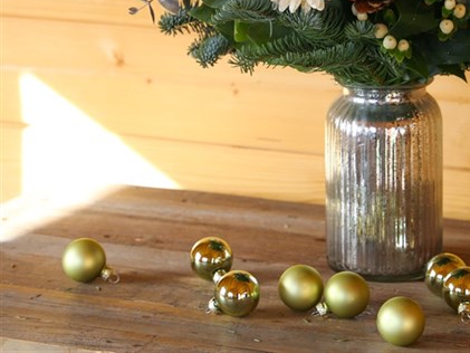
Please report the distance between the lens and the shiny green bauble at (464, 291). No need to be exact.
1.5 meters.

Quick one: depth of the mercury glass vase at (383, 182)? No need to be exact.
1.6 meters.

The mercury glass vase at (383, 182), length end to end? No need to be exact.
0.2 meters.

